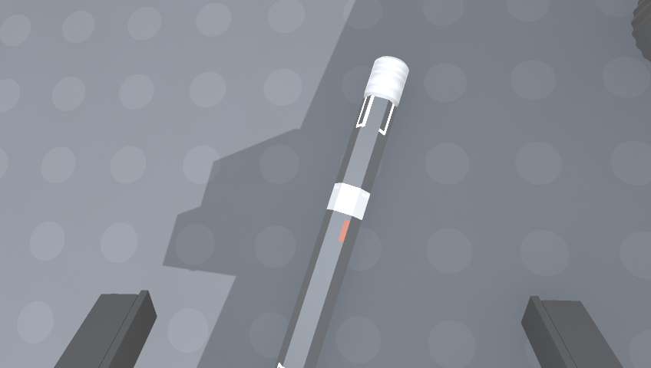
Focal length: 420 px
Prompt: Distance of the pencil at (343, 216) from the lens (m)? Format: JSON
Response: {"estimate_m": 0.116}

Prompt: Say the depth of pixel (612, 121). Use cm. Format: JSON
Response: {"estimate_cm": 12.1}

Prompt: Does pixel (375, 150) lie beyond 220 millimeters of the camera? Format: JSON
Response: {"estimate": false}

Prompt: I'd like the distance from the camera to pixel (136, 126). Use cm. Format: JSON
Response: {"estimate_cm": 14.1}

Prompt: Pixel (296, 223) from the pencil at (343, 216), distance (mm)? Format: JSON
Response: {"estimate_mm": 18}

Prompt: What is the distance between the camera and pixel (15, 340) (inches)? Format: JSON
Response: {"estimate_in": 5.3}

